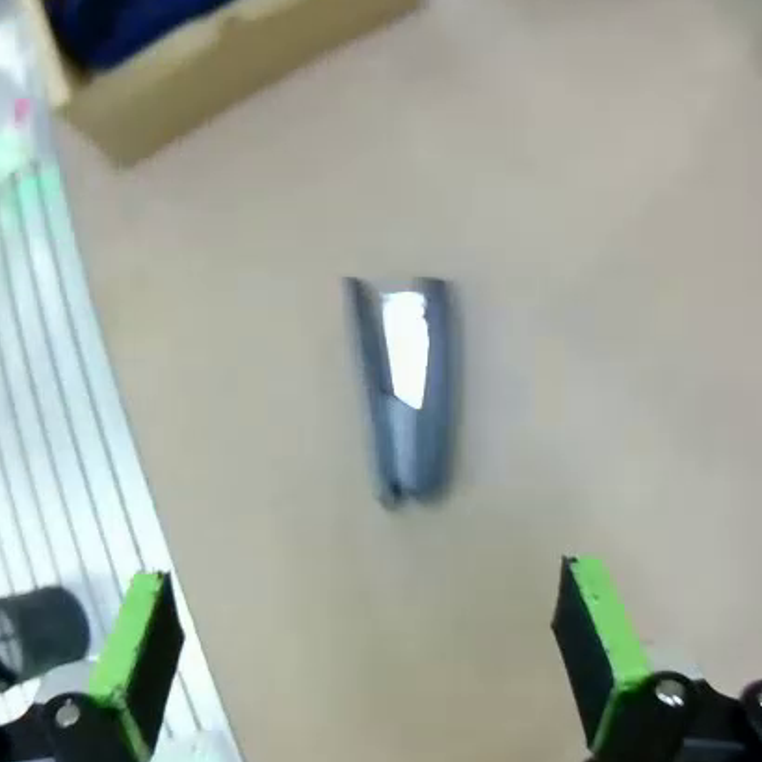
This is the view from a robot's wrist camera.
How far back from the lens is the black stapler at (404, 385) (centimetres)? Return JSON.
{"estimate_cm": 34.1}
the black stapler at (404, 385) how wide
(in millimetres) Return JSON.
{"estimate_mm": 46}
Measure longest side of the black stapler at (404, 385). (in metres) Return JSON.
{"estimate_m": 0.111}
